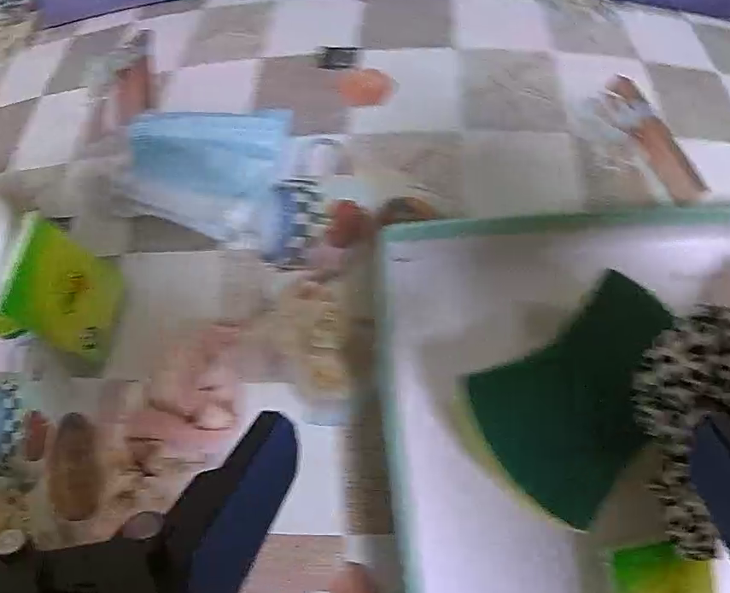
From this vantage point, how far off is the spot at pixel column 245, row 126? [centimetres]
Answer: 26.1 centimeters
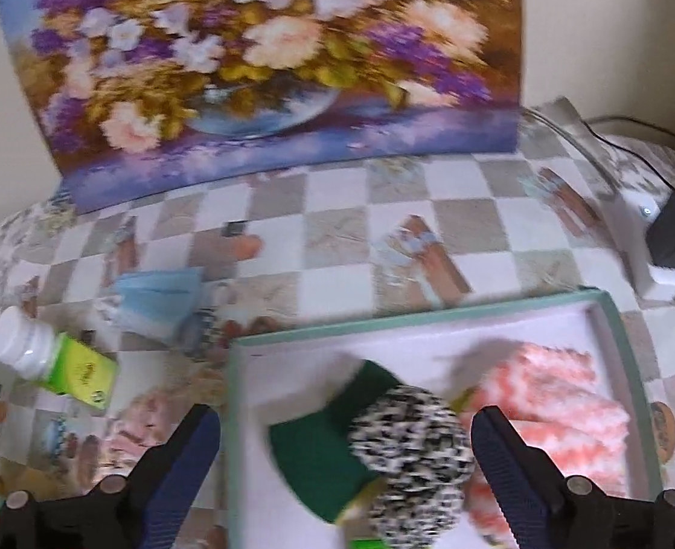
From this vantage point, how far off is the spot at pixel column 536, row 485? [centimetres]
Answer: 6.6 centimeters
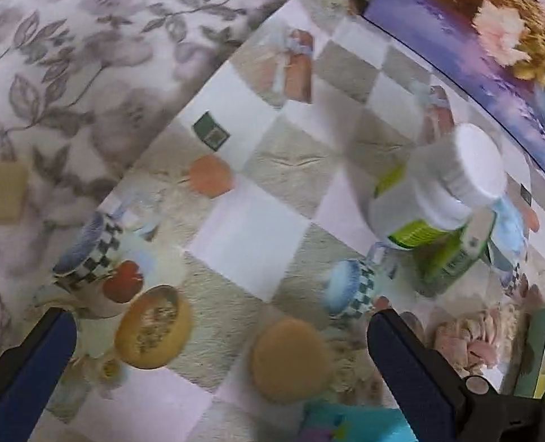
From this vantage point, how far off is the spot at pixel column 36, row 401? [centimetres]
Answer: 6.6 centimeters
